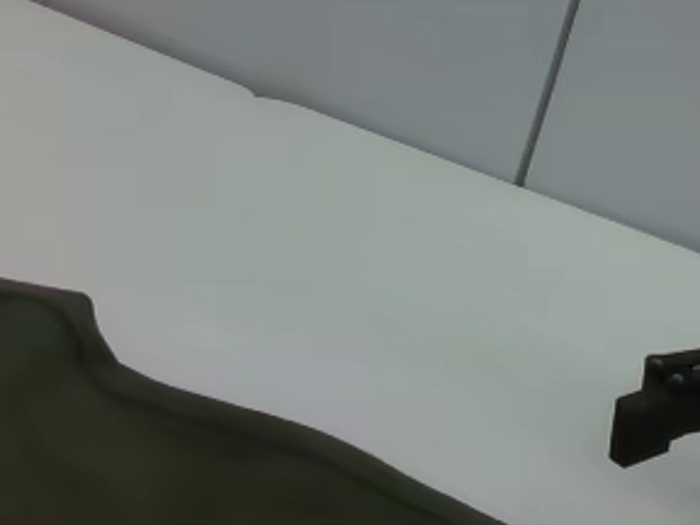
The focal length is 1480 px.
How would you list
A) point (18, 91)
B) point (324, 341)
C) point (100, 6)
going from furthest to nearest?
point (100, 6)
point (18, 91)
point (324, 341)

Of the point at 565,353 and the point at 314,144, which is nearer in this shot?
the point at 565,353

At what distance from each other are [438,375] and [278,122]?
36.0 centimetres

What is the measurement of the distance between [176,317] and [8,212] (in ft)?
0.357

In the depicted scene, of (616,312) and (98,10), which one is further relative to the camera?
(98,10)

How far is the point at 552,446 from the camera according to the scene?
55.2 cm

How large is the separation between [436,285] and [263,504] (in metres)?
0.266

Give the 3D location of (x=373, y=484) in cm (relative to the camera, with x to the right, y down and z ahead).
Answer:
(0.7, 7.0, 47.3)

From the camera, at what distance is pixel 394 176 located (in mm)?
864

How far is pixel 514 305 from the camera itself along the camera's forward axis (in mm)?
696

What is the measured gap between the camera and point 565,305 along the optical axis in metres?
0.716

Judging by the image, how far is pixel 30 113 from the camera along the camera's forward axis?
0.791 m

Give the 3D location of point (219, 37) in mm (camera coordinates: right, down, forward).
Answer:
(-88, -153, 999)

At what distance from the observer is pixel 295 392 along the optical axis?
0.536 metres

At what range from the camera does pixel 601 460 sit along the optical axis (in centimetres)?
55.2

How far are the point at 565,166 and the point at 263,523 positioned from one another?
1.698 ft

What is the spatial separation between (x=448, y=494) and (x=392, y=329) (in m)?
0.156

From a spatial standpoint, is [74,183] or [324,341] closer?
[324,341]

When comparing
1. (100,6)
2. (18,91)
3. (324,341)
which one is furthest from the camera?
(100,6)

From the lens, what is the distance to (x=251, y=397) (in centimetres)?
52.1

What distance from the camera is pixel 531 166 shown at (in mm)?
916

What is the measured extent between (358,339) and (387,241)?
14.5 cm

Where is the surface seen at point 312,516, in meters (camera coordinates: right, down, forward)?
(-0.011, 0.076, 0.447)
